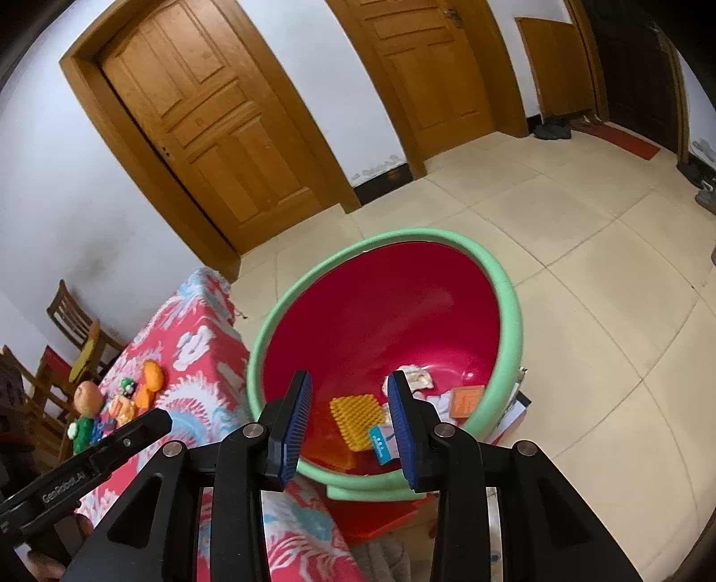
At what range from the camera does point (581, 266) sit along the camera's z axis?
0.68m

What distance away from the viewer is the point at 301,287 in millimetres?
307

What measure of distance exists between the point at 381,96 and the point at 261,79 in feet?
2.17

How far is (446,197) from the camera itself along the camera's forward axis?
4.040ft

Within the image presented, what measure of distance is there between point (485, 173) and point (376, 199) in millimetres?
642

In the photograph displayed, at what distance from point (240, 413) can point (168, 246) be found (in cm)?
158.4

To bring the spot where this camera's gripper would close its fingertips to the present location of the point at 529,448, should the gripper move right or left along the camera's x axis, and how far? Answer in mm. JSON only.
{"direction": "right", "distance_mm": 53}

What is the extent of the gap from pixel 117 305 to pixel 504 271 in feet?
7.25

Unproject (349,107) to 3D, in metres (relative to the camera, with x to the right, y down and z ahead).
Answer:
(-0.012, -0.997, 1.125)

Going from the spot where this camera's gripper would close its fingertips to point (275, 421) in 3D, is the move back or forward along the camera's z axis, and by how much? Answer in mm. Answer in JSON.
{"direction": "back", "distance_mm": 46}

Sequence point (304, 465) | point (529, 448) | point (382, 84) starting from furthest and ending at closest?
point (382, 84), point (304, 465), point (529, 448)

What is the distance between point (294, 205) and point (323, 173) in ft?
0.89

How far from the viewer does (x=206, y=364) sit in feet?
0.82

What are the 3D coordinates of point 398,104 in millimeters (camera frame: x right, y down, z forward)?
(243, -1060, 1156)

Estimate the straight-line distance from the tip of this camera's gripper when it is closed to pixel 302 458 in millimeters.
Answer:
106

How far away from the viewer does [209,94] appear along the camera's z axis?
1.05 m

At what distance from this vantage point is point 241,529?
0.139 feet

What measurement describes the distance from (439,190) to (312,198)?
78.1 cm

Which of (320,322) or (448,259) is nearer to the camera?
(448,259)

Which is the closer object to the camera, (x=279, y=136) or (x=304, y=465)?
(x=304, y=465)

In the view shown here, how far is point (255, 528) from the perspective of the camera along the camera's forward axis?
0.04m

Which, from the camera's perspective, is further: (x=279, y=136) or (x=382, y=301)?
(x=279, y=136)

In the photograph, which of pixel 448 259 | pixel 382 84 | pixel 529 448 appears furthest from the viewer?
pixel 382 84

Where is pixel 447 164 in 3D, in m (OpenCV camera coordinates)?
(0.582, -0.864, 1.449)

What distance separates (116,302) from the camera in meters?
1.45

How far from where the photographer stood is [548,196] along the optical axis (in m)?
0.94

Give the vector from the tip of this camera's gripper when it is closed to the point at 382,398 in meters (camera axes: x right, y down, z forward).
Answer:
(0.049, 0.111, 0.297)
